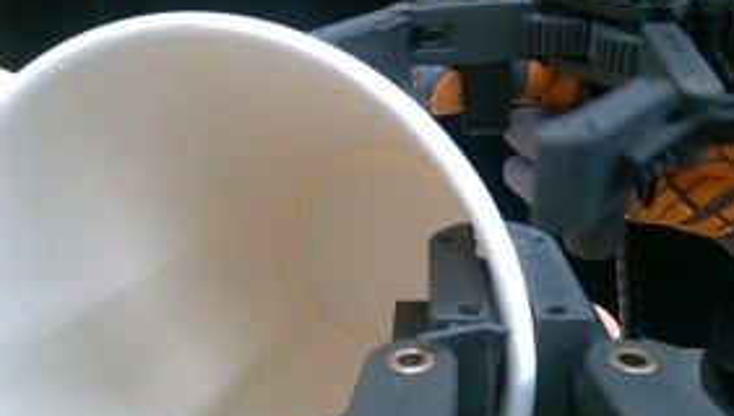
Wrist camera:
[request] Distance from camera: which is greater, the point at (167, 331) or the point at (316, 258)? Answer in JSON.
[reply] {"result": "point at (316, 258)"}
[request] Distance from camera: which is greater, the point at (186, 321) or the point at (22, 261)? Answer in JSON.
[reply] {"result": "point at (186, 321)"}
[request] From this vantage point, how far off is the point at (199, 263)? Give it in mm. Answer in JSON.
[reply] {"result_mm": 170}
[request] In this picture, how far from the camera is the point at (303, 204)? Give it in mm. Answer in JSON.
[reply] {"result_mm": 182}
